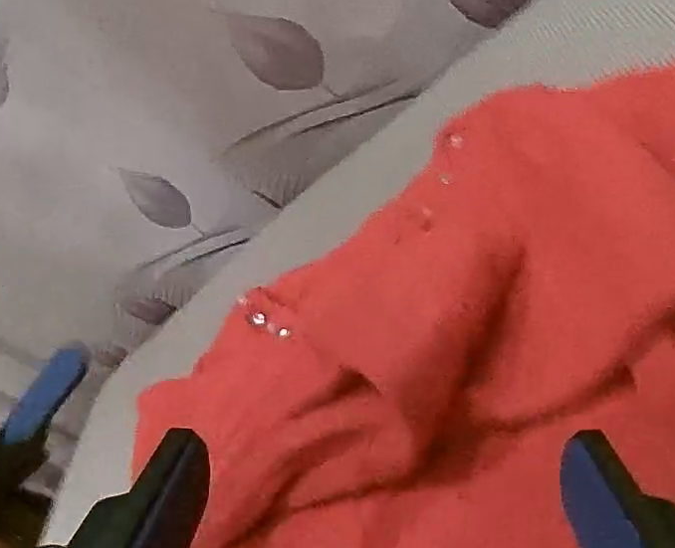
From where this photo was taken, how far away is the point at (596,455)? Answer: Somewhere near 0.095 metres.
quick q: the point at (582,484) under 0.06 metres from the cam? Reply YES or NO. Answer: NO
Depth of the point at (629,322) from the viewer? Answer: About 0.156 metres.
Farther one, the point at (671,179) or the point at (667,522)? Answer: the point at (671,179)
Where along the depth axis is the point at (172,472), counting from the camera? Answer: Maybe 0.097 metres.
